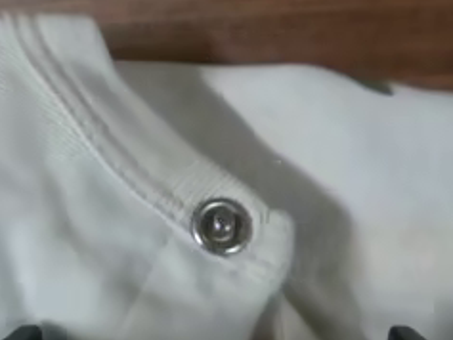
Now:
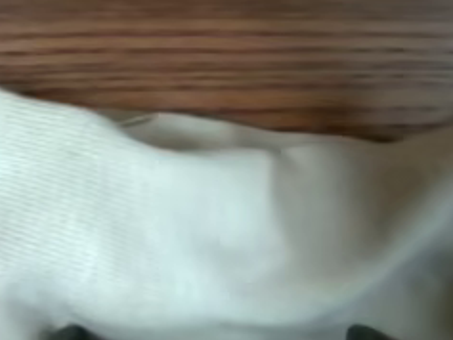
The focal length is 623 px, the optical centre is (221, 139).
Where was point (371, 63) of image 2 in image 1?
out of view
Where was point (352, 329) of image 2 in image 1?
on the gripper
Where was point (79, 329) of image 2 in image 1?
on the gripper
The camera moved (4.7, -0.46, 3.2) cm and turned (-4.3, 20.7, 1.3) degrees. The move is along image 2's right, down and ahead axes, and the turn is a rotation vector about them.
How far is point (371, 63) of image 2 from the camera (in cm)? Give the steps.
Same point in image 1: out of view, so can't triangulate
Depth ~ 11.8 cm
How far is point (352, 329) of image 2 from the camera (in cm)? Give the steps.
Same point in image 1: it moves with the camera, so can't triangulate
Depth ~ 9.2 cm
